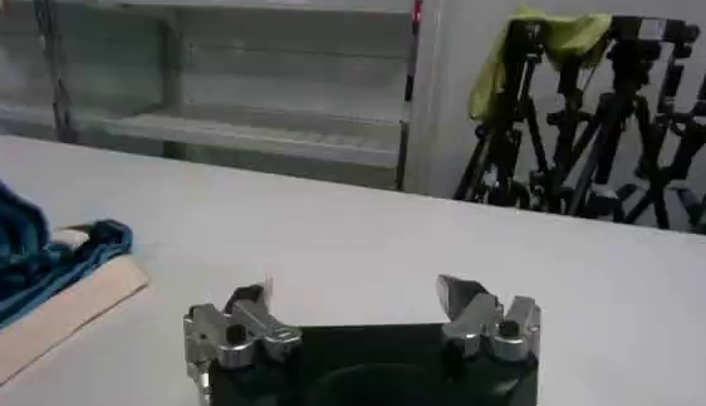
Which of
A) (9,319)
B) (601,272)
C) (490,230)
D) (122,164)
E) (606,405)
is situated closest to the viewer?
(606,405)

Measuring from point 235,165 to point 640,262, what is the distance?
1.34m

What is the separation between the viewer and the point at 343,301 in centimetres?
34.7

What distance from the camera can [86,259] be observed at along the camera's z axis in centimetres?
37.3

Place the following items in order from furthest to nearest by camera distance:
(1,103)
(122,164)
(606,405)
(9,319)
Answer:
(1,103) > (122,164) > (9,319) > (606,405)

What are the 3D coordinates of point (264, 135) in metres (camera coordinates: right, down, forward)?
(-0.248, -0.190, 1.163)

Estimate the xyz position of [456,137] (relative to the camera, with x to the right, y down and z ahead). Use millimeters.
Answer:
(360, -227, 1450)

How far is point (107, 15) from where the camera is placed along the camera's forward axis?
121.2cm

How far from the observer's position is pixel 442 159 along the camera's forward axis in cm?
148.1

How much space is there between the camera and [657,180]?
109.5cm

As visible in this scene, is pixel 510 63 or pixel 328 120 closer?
pixel 510 63

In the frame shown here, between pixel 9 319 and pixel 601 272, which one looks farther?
pixel 601 272

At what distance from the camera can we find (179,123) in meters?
1.26

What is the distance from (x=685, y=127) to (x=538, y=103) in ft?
1.31

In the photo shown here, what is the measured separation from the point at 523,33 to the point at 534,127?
26.6cm

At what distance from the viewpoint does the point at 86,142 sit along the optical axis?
1203 mm

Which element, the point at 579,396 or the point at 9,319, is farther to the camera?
the point at 9,319

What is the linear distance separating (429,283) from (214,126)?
3.382 ft

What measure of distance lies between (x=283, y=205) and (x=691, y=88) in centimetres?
139.0

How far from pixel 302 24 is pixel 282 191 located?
3.169 feet

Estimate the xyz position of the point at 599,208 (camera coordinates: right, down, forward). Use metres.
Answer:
(0.657, 0.013, 1.106)

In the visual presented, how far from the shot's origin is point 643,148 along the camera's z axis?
1091 mm

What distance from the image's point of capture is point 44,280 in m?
0.33
